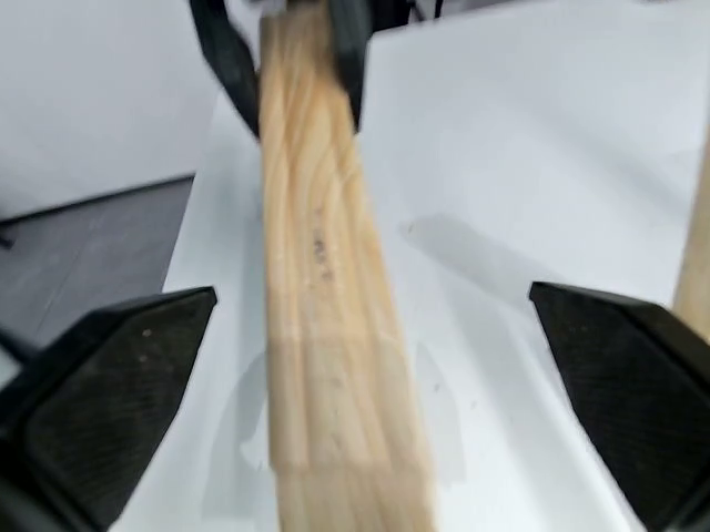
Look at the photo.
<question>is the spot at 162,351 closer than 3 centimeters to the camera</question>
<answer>nope</answer>
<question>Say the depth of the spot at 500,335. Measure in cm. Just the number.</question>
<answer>19.5</answer>
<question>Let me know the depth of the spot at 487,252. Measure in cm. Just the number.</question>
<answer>23.5</answer>
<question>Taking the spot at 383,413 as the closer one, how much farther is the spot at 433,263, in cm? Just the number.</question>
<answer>16.0</answer>
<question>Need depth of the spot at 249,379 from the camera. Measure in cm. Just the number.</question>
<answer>20.4</answer>
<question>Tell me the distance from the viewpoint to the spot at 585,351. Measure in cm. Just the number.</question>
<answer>7.6</answer>
